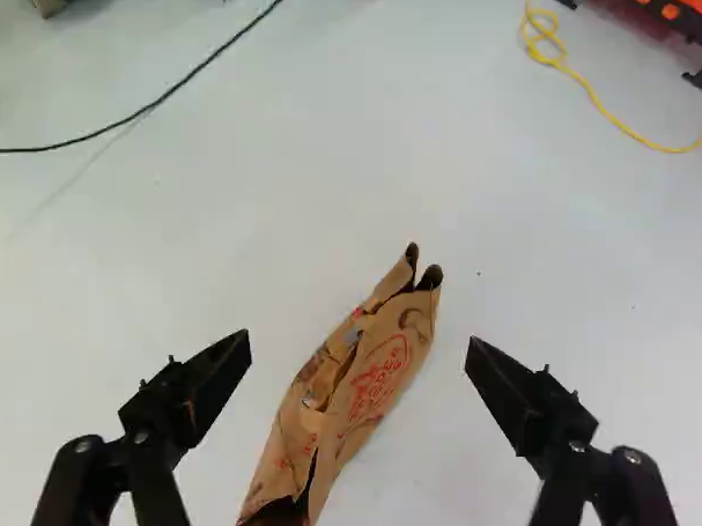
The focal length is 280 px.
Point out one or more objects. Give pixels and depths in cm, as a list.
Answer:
- grocery bag (368, 387): 41.4 cm

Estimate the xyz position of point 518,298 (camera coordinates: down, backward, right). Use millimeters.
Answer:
(86, -642, 400)

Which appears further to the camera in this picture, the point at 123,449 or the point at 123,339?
the point at 123,339

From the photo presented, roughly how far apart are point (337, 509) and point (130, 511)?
15.48 inches

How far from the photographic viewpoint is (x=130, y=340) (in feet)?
1.99

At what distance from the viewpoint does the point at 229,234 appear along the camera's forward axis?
70.6 centimetres

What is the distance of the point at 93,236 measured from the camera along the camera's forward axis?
70.2 cm

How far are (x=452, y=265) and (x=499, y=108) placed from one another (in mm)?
562

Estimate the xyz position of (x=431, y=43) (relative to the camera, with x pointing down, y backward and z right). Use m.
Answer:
(-0.754, -0.974, 0.279)

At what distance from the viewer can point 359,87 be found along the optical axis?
0.89 m

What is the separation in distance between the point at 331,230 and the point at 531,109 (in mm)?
748

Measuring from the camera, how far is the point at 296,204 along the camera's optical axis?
0.74 metres

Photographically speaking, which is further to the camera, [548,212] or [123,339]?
[548,212]

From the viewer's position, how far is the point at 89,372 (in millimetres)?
581

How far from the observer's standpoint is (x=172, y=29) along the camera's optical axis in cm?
99.4

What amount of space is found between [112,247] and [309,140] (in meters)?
0.58

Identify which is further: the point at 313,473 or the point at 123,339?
the point at 123,339

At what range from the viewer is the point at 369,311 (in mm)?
322
